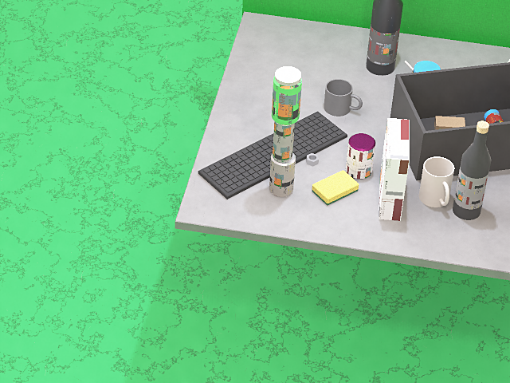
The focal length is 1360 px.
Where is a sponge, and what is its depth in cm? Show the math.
Location: (335, 187)
Edges: (329, 176), (340, 199)
Apparent size = √((340 - 329)² + (199 - 176)²) = 25 px
Real size ≈ 7.3 cm
Distance from the camera = focal length · real size / apparent size = 1360 · 7.3 / 25 = 397.1 cm
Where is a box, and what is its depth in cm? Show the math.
Location: (394, 169)
Edges: (387, 220), (401, 118)
Apparent size = √((401 - 387)² + (220 - 118)²) = 103 px
Real size ≈ 27.2 cm
Distance from the camera = focal length · real size / apparent size = 1360 · 27.2 / 103 = 359.1 cm
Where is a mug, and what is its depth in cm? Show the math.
Location: (436, 182)
Edges: (432, 207), (440, 157)
Apparent size = √((440 - 432)² + (207 - 157)²) = 51 px
Real size ≈ 13.5 cm
Distance from the camera = focal length · real size / apparent size = 1360 · 13.5 / 51 = 360.0 cm
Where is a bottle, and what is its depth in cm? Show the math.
Location: (472, 176)
Edges: (459, 167), (488, 173)
Apparent size = √((488 - 459)² + (173 - 167)²) = 30 px
Real size ≈ 7.4 cm
Distance from the camera = focal length · real size / apparent size = 1360 · 7.4 / 30 = 335.5 cm
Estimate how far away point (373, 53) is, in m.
4.046
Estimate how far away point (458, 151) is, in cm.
370.5
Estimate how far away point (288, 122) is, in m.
3.490
